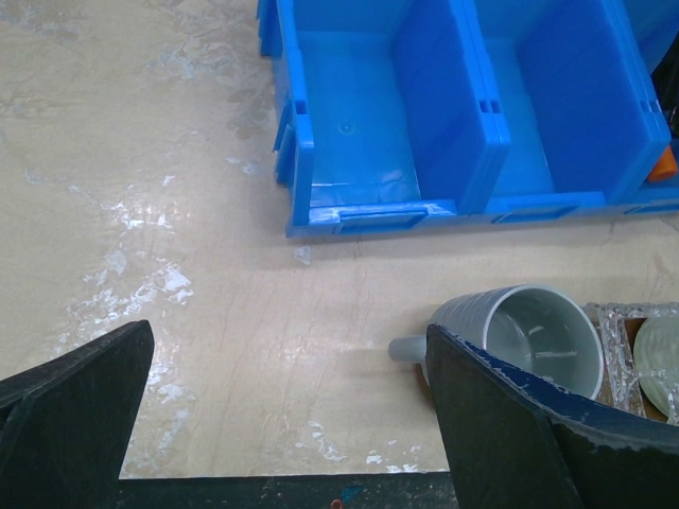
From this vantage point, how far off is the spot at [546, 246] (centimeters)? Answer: 47.1
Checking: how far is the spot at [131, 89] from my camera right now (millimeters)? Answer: 402
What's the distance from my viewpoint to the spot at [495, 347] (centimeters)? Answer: 38.8
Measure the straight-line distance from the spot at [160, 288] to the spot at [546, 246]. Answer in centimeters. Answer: 37.1
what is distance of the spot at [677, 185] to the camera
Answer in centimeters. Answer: 52.2
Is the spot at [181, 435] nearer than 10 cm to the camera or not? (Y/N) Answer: N
